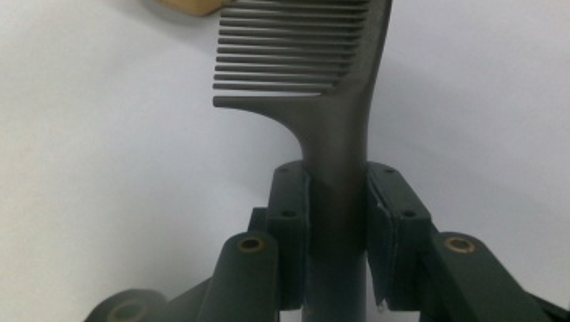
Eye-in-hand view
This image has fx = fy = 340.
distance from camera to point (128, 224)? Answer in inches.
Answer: The depth is 6.3 in.
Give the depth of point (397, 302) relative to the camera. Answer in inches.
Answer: 3.0 in, roughly.
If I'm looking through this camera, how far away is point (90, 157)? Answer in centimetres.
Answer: Around 17.7 cm.
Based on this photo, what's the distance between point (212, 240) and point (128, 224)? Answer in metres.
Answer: About 0.041 m apart.
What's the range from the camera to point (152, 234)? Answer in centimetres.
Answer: 15.8 cm or so.
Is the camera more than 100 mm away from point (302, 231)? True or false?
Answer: false
